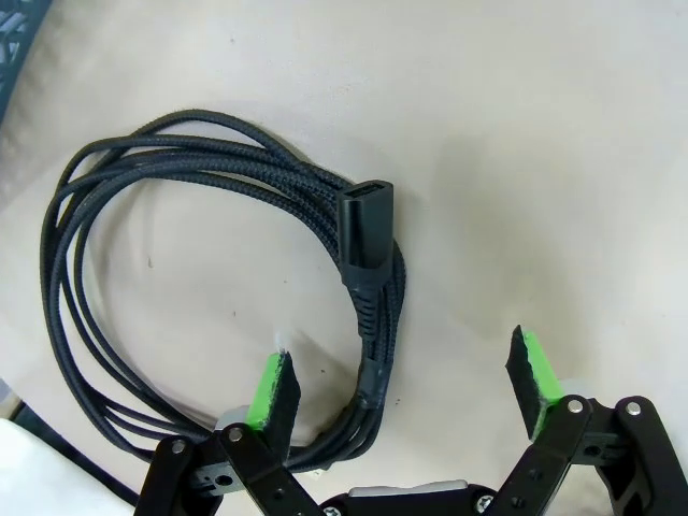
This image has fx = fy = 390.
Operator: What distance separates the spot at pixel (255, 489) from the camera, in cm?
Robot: I'd estimate 7.5 cm.
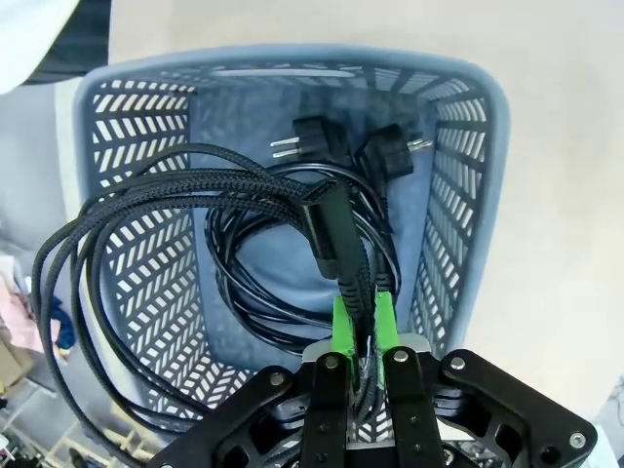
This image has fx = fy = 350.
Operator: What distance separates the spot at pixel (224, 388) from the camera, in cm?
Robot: I'd estimate 33.3 cm.
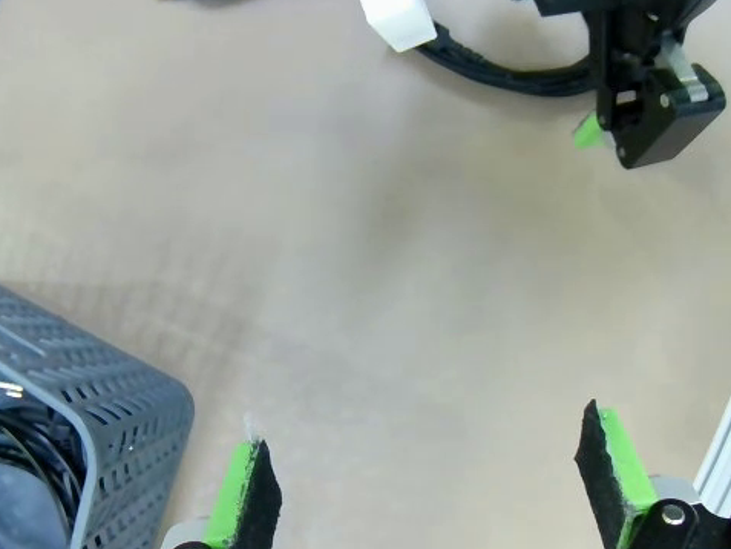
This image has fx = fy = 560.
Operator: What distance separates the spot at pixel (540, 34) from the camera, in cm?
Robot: I'd estimate 30.5 cm.
